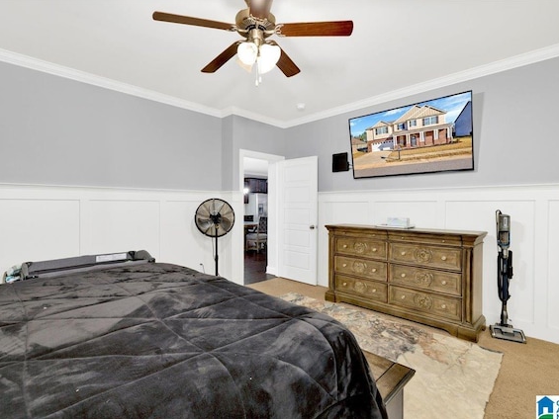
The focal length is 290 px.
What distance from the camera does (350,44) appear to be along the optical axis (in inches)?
100

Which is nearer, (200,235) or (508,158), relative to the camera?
(508,158)

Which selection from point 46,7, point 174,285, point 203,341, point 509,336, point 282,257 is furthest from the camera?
point 282,257

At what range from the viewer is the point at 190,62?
290 cm

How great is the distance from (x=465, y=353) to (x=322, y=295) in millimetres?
1816

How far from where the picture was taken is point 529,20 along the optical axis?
2.20m

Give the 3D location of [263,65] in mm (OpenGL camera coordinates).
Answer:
(-107, 970, -1946)

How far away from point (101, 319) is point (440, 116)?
355cm

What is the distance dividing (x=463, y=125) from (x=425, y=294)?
1.82 meters

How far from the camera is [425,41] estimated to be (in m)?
2.49

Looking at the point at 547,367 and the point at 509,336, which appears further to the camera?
the point at 509,336

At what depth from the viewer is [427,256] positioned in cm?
286

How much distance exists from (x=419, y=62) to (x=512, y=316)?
2.67 metres

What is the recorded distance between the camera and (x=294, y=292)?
405 cm

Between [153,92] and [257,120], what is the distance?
151 centimetres

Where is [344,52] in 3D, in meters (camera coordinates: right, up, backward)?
(0.61, 1.46, -2.68)

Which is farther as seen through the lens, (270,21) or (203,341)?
(270,21)

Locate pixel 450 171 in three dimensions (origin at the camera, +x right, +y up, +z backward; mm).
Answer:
(1906, 424, -3191)

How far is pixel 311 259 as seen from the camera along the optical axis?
4437 mm

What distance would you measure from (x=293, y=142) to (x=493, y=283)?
3298 mm

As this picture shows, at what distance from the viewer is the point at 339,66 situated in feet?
9.67

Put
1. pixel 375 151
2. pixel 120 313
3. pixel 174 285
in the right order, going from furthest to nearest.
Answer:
pixel 375 151
pixel 174 285
pixel 120 313

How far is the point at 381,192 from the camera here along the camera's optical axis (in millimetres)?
3759
